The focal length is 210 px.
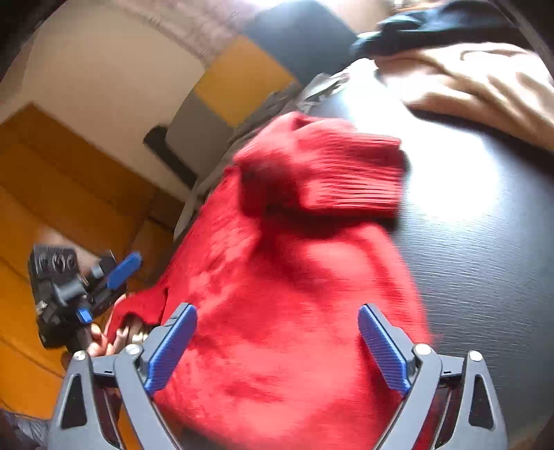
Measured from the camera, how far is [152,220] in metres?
1.339

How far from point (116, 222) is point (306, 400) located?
1519 millimetres

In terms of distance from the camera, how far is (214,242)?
36.6cm

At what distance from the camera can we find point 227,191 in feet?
1.516

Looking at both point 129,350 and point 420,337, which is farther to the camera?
point 420,337

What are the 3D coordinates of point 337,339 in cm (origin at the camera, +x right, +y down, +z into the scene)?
(4.0, 6.5, 12.4)

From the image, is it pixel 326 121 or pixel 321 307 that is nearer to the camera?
pixel 321 307

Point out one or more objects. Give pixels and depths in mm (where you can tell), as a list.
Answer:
- red knit sweater (284,277): 190 mm
- beige garment (485,86)
- dark table (485,277)

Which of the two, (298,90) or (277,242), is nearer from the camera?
(277,242)

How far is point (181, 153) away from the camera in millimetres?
1089

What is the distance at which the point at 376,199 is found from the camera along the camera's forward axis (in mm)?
150

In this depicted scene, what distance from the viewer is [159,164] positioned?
53.85 inches

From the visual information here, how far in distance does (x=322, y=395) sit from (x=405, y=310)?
0.074 metres

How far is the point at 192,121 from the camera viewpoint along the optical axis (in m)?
0.940

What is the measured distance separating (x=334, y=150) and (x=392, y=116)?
0.129m

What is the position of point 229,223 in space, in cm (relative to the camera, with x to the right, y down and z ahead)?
(-7.9, -2.7, 35.1)

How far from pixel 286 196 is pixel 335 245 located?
6.6 centimetres

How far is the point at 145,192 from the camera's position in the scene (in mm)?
1400
